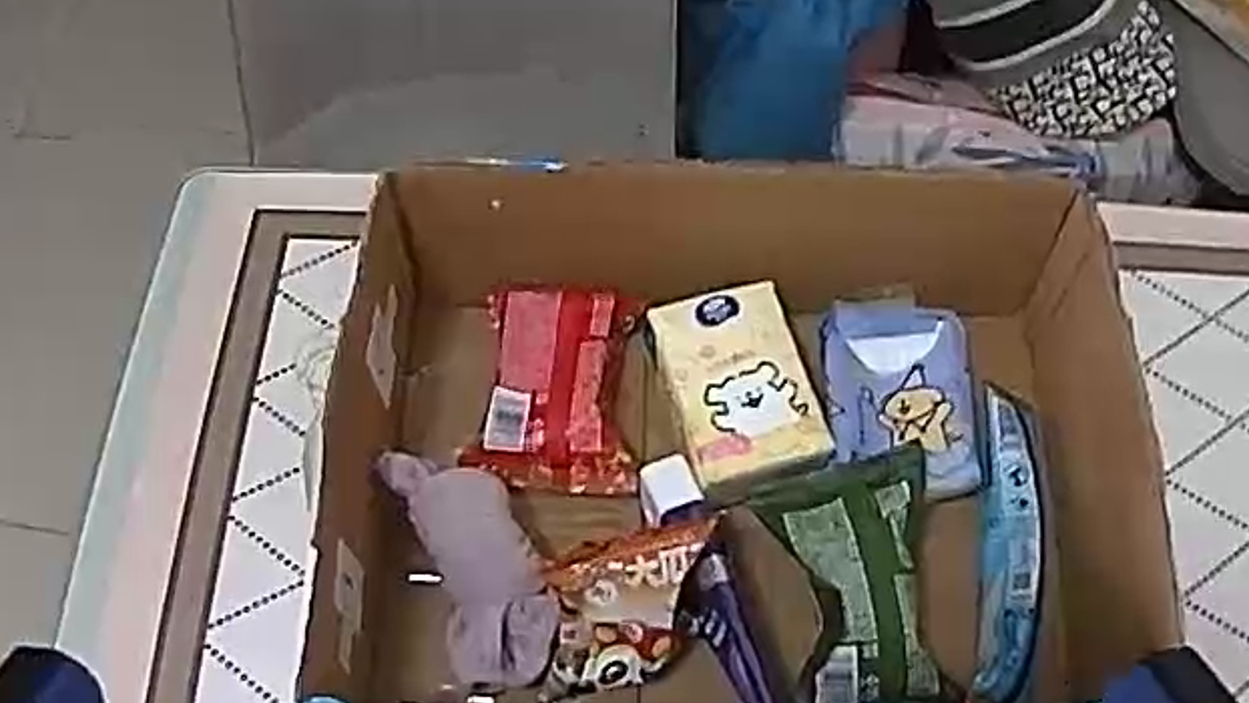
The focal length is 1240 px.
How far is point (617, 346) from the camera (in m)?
0.618
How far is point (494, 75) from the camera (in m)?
1.116
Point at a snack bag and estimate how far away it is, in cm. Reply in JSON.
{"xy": [621, 601], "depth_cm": 50.7}
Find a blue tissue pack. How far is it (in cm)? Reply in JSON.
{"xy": [902, 390], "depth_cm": 58.9}
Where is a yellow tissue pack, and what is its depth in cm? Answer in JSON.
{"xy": [741, 390], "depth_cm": 57.5}
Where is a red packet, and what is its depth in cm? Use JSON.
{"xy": [551, 380], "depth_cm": 59.4}
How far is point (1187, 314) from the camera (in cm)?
65.5
